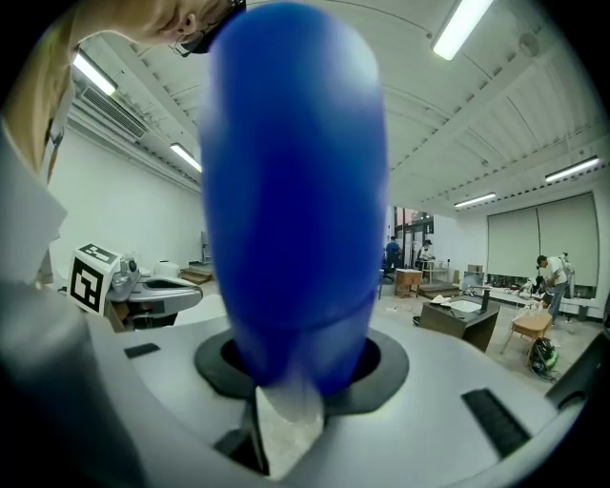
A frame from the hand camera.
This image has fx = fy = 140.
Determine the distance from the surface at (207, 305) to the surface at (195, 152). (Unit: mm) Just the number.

2996

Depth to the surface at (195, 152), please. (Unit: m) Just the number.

2.341

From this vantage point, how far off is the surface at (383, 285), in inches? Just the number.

148.1

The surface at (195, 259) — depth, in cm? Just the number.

424.2

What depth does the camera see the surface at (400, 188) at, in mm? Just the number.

3182

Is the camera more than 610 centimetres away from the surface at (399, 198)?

No.

